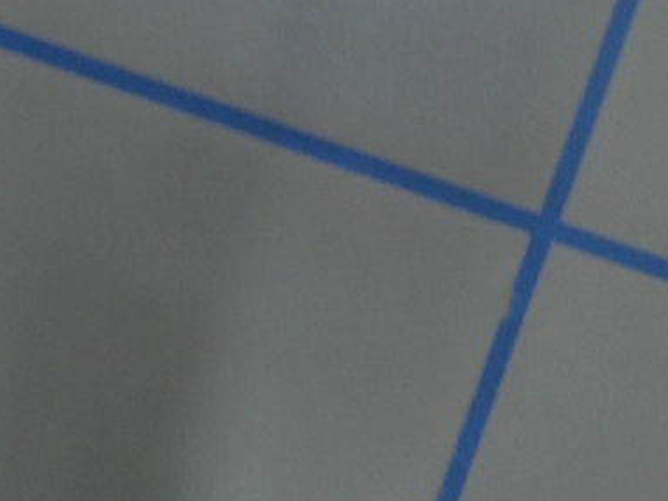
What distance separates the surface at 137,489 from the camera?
34.9 cm
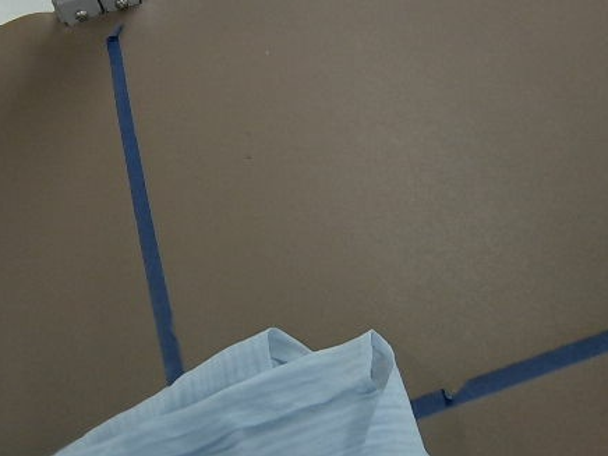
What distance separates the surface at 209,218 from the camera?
39.4 cm
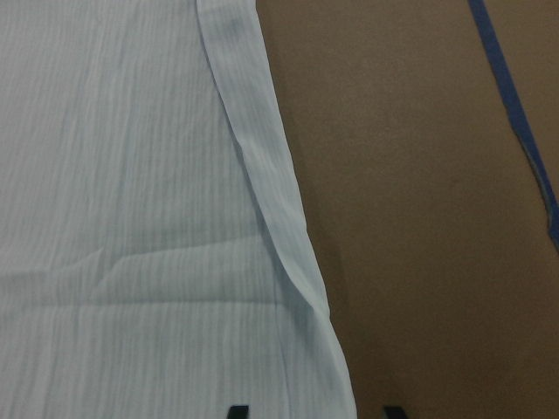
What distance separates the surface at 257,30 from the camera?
27.2 cm
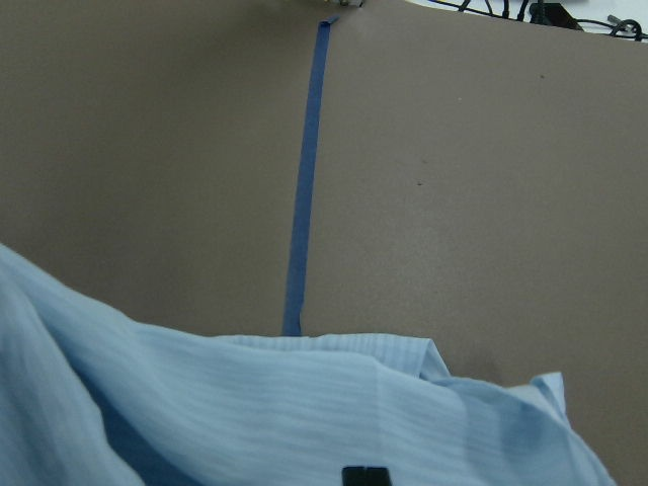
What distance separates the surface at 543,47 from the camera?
41.6 cm
